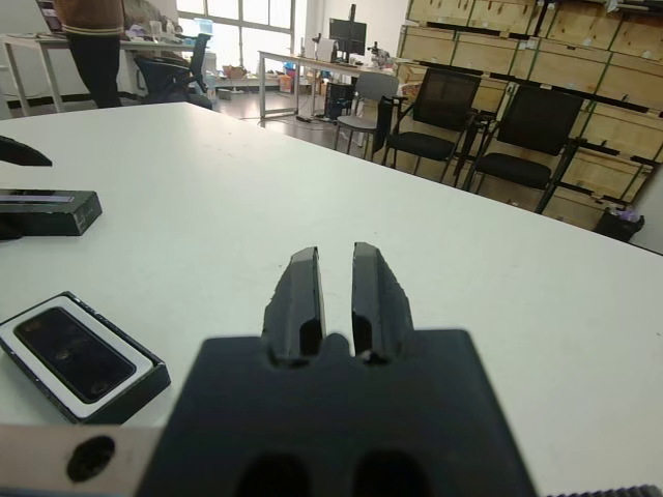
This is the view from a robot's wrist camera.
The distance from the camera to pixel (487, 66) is 238cm.
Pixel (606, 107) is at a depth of 194cm.
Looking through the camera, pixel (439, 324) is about 27cm away.
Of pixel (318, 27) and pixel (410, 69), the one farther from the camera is pixel (318, 27).
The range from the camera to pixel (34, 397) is 17cm.
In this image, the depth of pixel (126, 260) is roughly 29cm.
